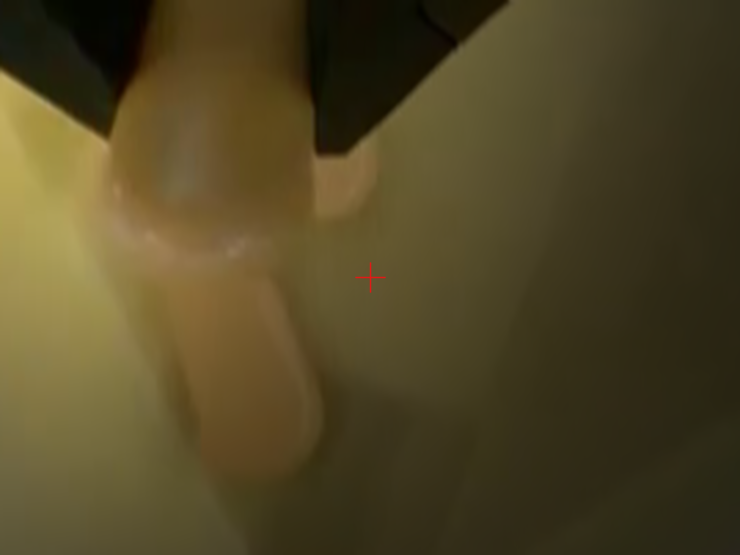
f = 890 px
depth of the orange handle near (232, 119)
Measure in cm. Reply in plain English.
The orange handle near (232, 119) sits 8.2 cm from the camera.
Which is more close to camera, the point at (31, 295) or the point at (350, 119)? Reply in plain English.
In the depth comparison of the point at (31, 295) and the point at (350, 119), the closer one is the point at (350, 119).
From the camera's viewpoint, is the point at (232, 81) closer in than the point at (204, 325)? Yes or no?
Yes
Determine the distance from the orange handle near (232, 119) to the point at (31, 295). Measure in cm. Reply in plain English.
The 3D distance between the orange handle near (232, 119) and the point at (31, 295) comes to 9.4 cm.
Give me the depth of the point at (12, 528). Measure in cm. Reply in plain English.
The camera is separated from the point at (12, 528) by 14.7 cm.
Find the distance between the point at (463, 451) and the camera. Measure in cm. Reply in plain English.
In camera coordinates, the point at (463, 451) has a depth of 14.0 cm.
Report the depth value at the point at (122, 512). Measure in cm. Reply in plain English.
The point at (122, 512) appears at a camera distance of 14.6 cm.
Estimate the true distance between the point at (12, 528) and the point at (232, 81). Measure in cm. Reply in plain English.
From the point at (12, 528) to the point at (232, 81) it is 10.0 cm.
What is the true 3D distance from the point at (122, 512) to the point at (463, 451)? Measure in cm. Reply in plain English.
The straight-line distance between the point at (122, 512) and the point at (463, 451) is 5.7 cm.
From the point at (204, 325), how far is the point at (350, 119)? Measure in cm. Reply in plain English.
A string stretched from the point at (204, 325) to the point at (350, 119) would measure 6.8 cm.
